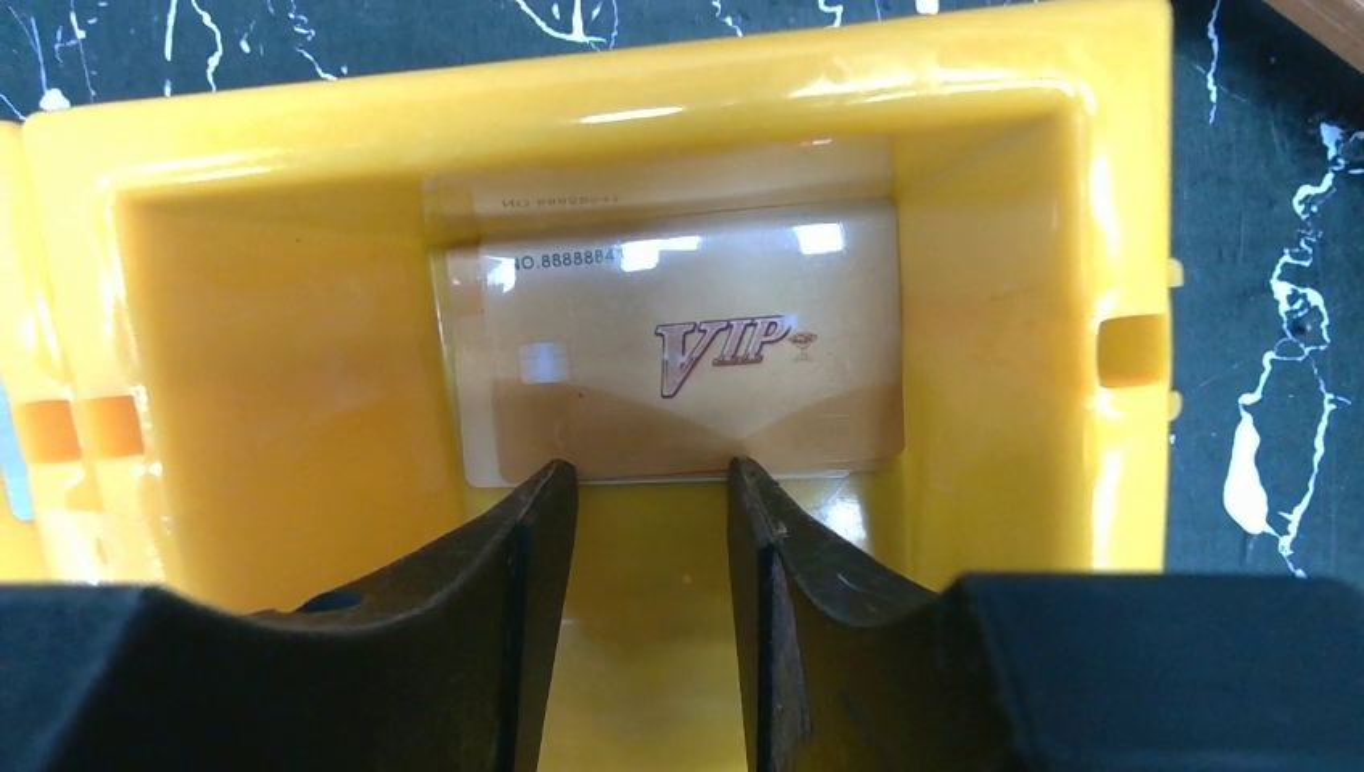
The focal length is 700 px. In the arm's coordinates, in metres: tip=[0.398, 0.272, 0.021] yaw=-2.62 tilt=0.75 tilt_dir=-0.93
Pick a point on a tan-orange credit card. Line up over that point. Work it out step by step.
Tan-orange credit card: at (669, 346)
Spot straight below the gripper: (647, 474)
Offset right in the picture: about 0.005 m
Offset up in the picture: about 0.027 m
Picture right, in the arm's axes = (cos(yaw), sin(yaw)) = (cos(-2.62), sin(-2.62)) = (-0.867, -0.498)
Picture up, in the arm's axes = (-sin(yaw), cos(yaw)) = (0.498, -0.867)
Move = offset right * picture right + offset up * picture up = 0.005 * (-0.867, -0.498) + 0.027 * (0.498, -0.867) = (0.009, -0.026) m
Target = tip + move = (0.398, 0.272) + (0.009, -0.026) = (0.407, 0.246) m
Distance to move = sqrt(0.009^2 + (-0.026)^2) = 0.028 m
Already lined up (within 0.02 m)? 0.028 >= 0.02, so no
